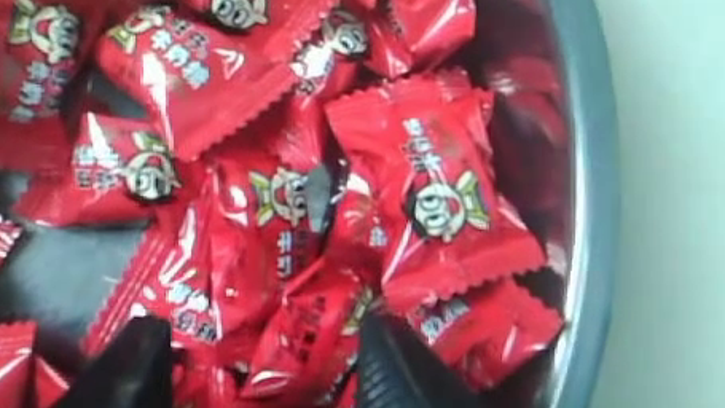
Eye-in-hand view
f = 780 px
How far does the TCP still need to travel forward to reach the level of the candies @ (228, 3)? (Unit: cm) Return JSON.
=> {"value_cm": 5.0}
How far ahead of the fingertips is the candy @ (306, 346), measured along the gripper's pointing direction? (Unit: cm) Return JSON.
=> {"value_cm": 2.3}
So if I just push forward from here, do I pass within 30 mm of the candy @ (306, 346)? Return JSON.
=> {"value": true}
